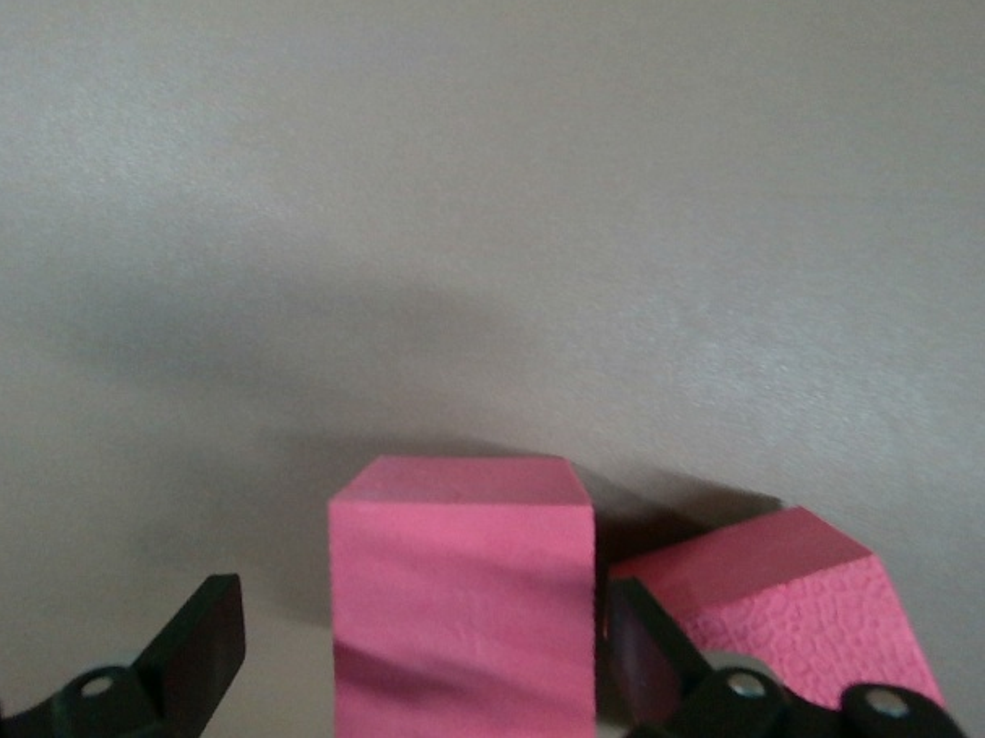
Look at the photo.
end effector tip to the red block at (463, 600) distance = 0.029m
